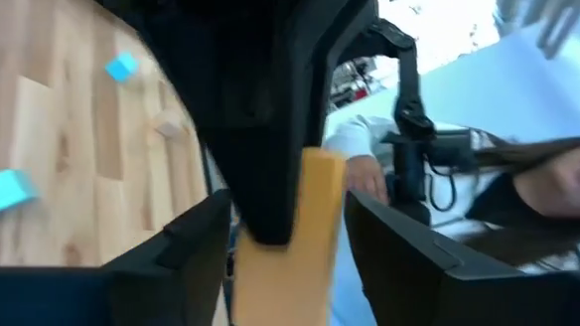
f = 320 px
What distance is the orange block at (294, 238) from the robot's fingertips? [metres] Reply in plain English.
About 0.013 meters.
